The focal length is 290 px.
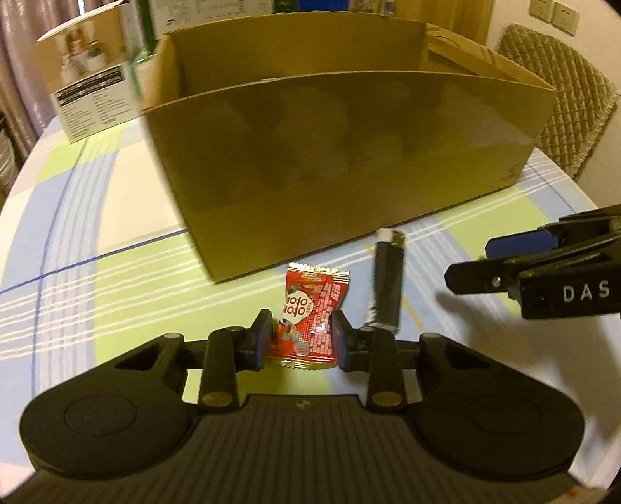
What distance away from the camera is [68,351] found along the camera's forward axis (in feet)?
0.492

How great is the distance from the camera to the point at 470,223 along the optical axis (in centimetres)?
22.9

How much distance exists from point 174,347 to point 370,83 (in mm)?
131

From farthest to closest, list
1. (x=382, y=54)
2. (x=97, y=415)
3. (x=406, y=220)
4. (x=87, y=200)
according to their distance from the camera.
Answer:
(x=382, y=54) > (x=87, y=200) > (x=406, y=220) > (x=97, y=415)

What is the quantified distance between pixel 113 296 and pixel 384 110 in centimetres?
21.5

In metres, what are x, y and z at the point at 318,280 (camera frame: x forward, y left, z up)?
(0.167, -0.008, -0.019)

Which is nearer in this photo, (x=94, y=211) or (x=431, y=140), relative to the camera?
(x=431, y=140)

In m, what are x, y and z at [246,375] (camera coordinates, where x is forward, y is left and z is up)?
(0.152, 0.033, -0.073)

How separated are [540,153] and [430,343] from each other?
0.449 metres

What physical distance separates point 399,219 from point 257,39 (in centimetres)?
23.3

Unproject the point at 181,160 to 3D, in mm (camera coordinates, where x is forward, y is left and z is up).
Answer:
(110, 51, 36)

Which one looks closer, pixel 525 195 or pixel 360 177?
pixel 360 177

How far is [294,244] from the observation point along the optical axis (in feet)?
0.613

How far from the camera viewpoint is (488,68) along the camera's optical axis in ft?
0.749

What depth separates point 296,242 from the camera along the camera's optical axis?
0.187 metres

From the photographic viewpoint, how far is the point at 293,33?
0.251m

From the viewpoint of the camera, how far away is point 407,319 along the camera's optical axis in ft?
0.579

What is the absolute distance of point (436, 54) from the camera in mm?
293

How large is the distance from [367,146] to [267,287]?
0.109 meters

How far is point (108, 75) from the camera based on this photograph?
0.273 m

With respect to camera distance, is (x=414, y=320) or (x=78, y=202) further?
(x=78, y=202)

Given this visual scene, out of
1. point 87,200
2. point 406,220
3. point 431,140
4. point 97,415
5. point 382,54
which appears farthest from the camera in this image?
point 382,54

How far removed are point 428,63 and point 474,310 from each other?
333 mm
